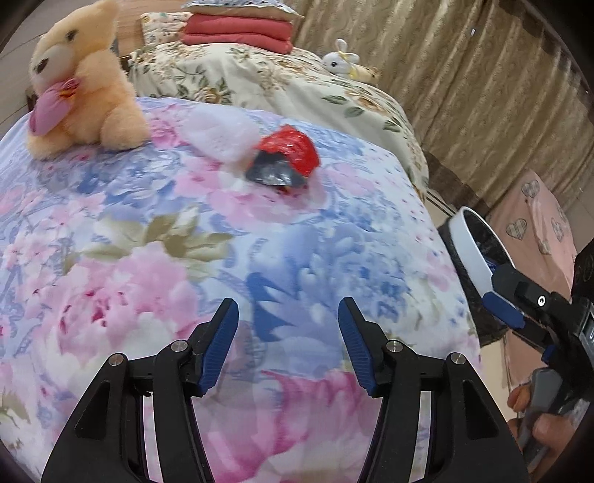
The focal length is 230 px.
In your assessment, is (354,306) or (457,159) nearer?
(354,306)

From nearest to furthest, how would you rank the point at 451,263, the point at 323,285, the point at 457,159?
the point at 323,285 → the point at 451,263 → the point at 457,159

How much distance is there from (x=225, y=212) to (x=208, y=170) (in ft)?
0.19

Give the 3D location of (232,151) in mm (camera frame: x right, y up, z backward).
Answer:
(-50, 87, -201)

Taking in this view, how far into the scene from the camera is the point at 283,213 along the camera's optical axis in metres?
0.20

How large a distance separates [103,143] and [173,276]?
186 mm

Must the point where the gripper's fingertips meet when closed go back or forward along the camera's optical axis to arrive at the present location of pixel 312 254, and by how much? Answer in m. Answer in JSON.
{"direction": "forward", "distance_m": 0.047}

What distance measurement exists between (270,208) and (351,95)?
26.10 inches

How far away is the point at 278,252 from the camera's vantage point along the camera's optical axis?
17.0 centimetres

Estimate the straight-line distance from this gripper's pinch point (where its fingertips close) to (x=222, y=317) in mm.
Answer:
43

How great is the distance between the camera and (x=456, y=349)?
6.12 inches

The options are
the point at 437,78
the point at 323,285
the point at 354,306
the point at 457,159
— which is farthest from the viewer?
the point at 457,159

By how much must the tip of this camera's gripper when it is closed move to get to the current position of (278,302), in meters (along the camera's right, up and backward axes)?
(-0.005, -0.003, -0.015)

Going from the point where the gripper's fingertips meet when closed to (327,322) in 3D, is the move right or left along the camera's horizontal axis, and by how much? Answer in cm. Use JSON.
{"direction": "right", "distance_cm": 2.8}

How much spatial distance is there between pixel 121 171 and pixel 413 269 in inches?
11.93

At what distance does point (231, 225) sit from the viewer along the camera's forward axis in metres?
0.17

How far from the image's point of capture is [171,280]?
13.2 cm

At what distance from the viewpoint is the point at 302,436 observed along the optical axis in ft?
0.31

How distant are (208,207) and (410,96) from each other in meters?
1.80

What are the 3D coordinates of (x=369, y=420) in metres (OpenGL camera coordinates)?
(0.053, -0.111, -0.105)

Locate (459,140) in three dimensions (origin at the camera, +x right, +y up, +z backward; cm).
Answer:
(135.3, 81.1, -127.3)

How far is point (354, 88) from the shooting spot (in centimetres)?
65.2

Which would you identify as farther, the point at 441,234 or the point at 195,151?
the point at 441,234

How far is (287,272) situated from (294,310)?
29 millimetres

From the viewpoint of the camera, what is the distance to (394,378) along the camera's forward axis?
0.06 metres

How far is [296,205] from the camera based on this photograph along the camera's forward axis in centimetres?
20.8

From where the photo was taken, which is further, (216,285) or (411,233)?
(411,233)
